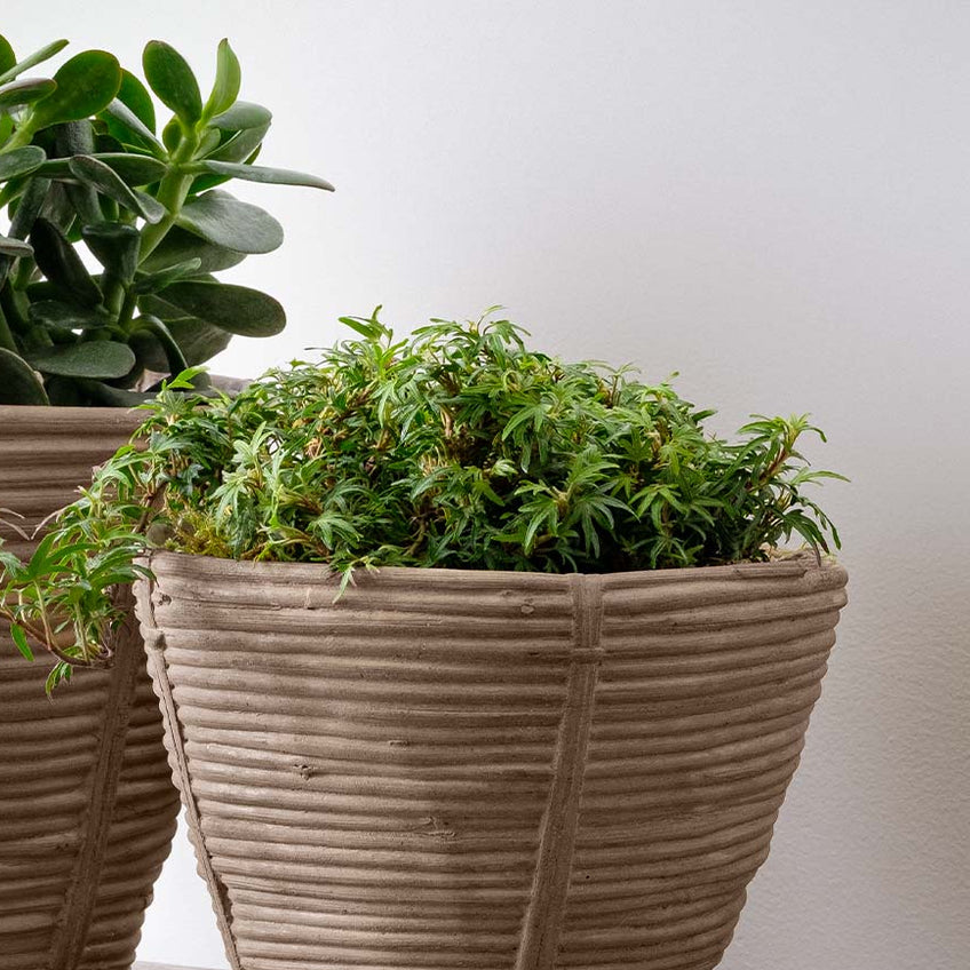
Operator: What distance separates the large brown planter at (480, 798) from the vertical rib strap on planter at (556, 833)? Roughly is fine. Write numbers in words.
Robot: three centimetres
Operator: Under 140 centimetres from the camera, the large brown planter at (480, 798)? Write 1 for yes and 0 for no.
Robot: 1
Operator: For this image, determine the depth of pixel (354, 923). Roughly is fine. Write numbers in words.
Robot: eighty-six centimetres
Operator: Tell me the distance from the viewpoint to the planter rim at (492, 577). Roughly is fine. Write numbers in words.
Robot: eighty-two centimetres
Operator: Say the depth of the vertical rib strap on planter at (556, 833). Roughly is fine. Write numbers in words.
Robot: eighty-four centimetres
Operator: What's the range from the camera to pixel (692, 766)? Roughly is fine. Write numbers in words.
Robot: eighty-five centimetres
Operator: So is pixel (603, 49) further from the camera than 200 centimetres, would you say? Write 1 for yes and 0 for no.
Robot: 0
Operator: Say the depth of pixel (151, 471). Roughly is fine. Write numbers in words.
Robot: ninety centimetres
